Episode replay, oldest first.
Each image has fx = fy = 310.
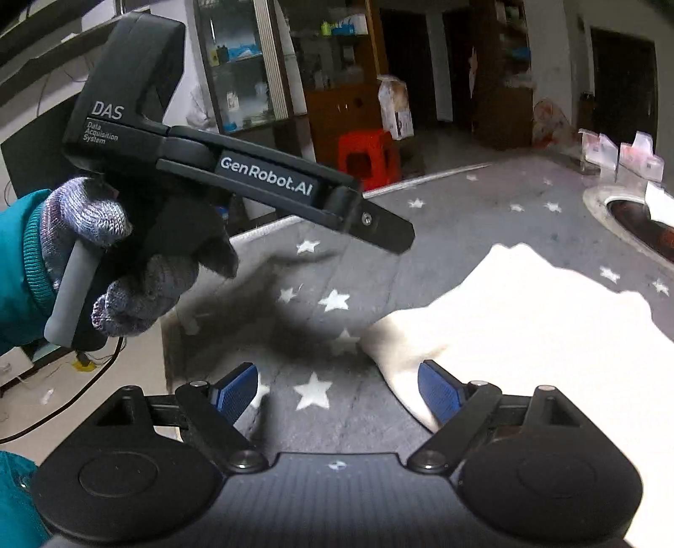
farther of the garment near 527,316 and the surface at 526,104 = surface at 526,104
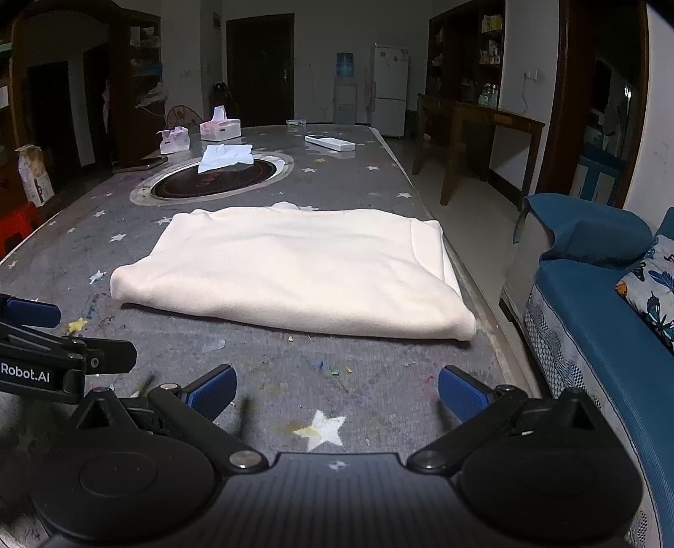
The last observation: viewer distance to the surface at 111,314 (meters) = 0.214
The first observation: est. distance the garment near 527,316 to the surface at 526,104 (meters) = 4.174
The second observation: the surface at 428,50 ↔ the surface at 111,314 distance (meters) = 5.172
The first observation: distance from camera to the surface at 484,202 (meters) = 0.340
